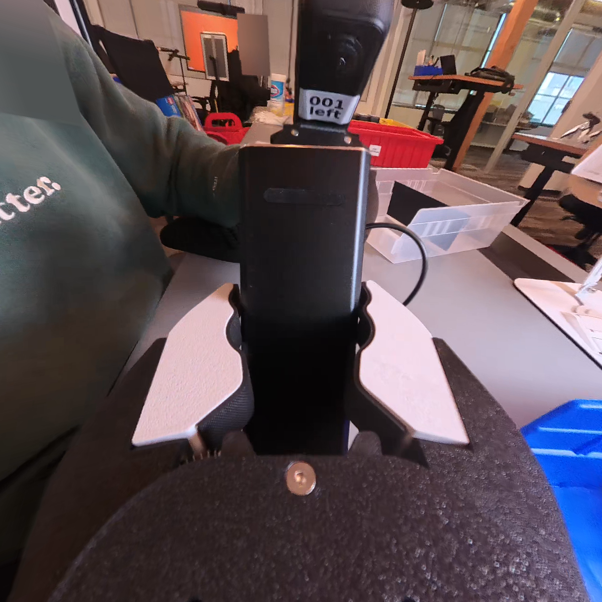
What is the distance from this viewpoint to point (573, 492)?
7.87 inches

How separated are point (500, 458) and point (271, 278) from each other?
0.274 ft

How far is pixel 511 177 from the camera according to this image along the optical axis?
4832 millimetres

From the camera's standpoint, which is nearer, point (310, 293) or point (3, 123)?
point (310, 293)

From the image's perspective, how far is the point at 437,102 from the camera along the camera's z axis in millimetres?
4647

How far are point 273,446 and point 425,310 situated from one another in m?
0.31

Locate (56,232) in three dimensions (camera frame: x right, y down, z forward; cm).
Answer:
(-19.6, -5.5, 20.3)

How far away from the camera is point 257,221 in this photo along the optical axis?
0.09 m

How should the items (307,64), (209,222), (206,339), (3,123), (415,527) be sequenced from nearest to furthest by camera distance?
1. (415,527)
2. (206,339)
3. (307,64)
4. (3,123)
5. (209,222)

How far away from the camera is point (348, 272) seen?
9.9cm

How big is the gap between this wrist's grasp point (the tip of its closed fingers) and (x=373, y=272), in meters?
0.30

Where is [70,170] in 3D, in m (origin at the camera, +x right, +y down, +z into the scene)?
(-0.206, -0.117, 0.225)

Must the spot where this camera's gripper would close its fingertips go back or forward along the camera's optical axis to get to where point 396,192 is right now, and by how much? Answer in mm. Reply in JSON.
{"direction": "forward", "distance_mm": 422}

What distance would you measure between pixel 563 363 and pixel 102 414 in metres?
0.44

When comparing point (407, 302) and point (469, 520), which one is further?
point (407, 302)

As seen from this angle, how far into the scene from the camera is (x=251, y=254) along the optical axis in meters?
0.10

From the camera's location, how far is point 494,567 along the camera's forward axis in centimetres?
3.9

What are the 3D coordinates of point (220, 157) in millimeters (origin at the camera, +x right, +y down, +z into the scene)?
(-104, -186, 327)

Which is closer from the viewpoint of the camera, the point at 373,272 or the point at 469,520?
the point at 469,520

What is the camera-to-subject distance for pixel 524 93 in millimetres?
4236

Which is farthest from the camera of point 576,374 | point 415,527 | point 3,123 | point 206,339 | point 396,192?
point 396,192

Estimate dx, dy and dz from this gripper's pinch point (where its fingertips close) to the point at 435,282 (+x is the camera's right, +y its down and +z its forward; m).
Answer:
(0.220, -0.022, 0.269)

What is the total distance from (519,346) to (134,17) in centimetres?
744.8

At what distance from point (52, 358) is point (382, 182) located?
23.58 inches

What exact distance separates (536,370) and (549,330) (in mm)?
101

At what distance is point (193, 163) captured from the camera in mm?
338

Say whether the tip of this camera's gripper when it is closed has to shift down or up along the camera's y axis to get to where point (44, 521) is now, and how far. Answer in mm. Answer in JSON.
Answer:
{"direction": "down", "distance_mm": 49}
